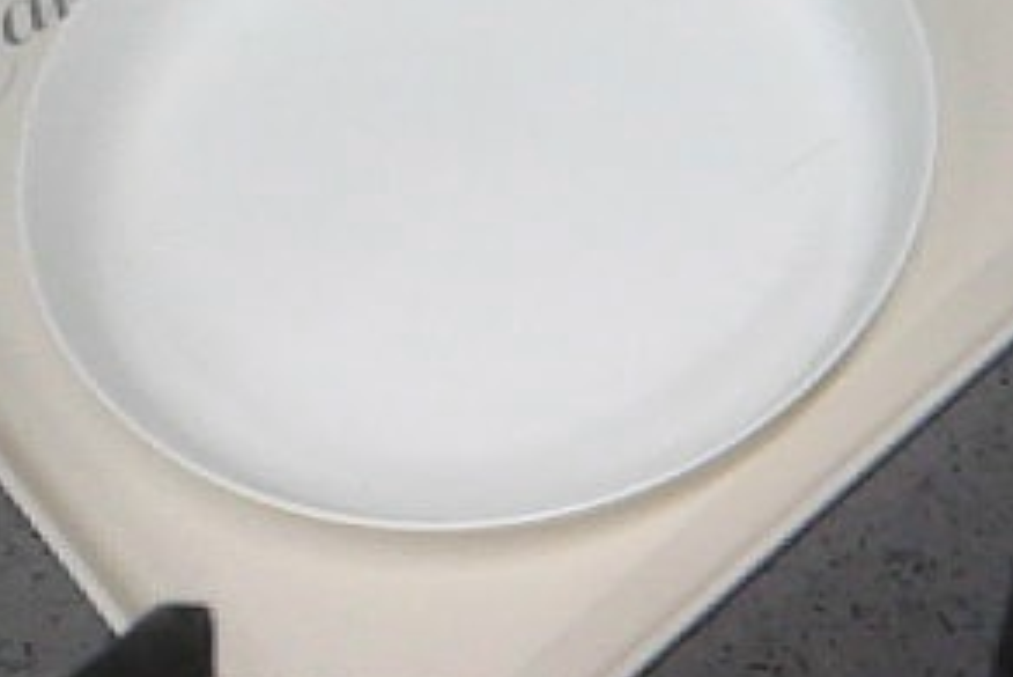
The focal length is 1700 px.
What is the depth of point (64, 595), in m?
0.317
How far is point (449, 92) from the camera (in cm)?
36.6
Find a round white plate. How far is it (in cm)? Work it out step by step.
Pixel: (480, 147)
Edges: (26, 156), (931, 156)
Size in pixels = 931 - 26 = 905 px
True size: about 18.2 cm
Depth = focal length * true size / size in pixels = 1700 * 18.2 / 905 = 34.2 cm
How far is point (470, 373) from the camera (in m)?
0.331
